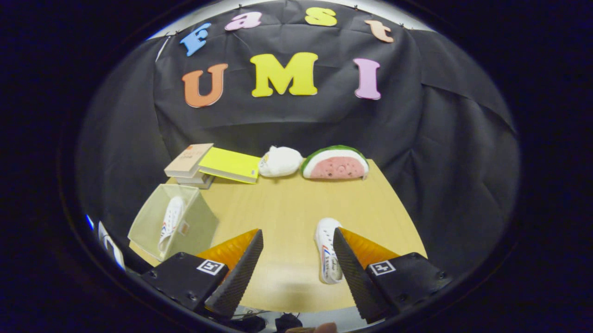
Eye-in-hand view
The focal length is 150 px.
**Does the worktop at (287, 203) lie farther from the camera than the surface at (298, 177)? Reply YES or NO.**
NO

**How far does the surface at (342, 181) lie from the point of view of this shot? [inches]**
24.9

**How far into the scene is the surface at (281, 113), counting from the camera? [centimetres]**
75.6

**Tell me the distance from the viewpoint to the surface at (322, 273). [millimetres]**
250

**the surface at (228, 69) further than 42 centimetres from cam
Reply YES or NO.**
YES

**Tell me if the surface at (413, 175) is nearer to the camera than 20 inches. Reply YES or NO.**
NO

